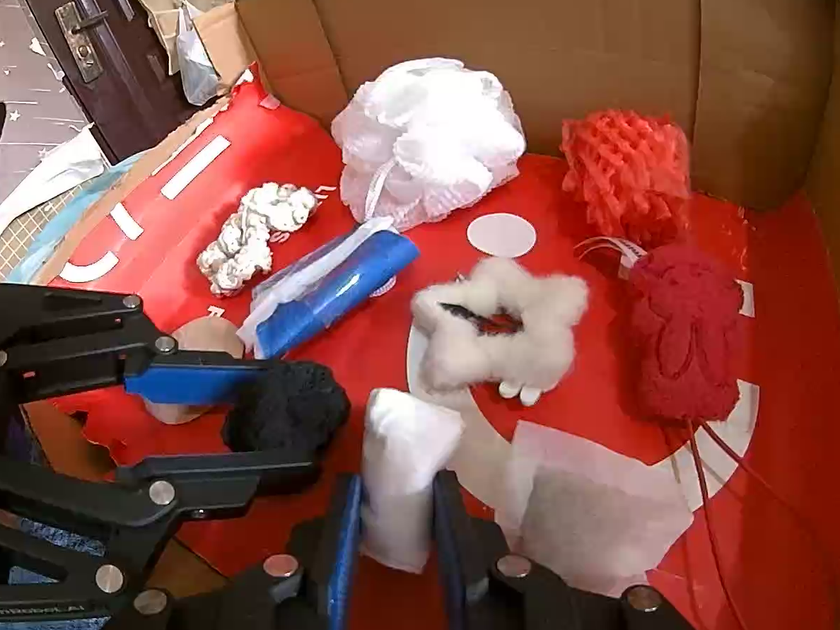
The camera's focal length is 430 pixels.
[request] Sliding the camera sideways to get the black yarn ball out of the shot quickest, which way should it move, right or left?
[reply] right
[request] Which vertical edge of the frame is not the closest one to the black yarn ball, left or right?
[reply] right
